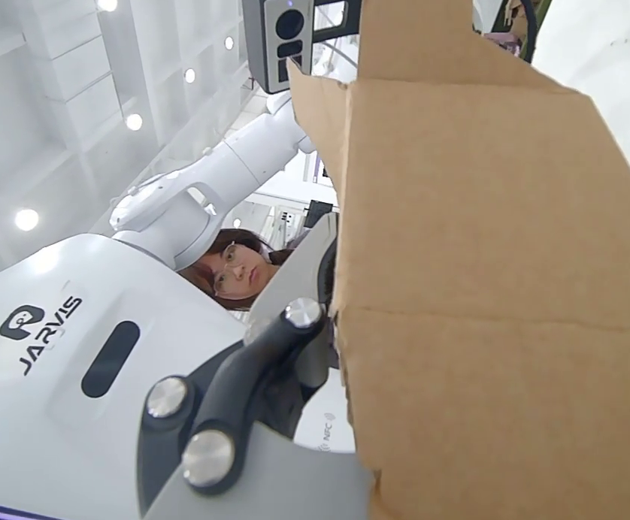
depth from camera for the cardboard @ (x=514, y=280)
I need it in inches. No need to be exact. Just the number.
3
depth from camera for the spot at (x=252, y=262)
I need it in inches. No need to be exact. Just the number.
36
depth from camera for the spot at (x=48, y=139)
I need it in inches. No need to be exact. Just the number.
179
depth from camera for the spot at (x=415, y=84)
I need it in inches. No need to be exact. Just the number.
4
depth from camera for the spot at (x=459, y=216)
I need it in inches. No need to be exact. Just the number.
3
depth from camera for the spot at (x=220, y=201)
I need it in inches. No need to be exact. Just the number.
21
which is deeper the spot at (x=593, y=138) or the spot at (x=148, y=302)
spot at (x=148, y=302)
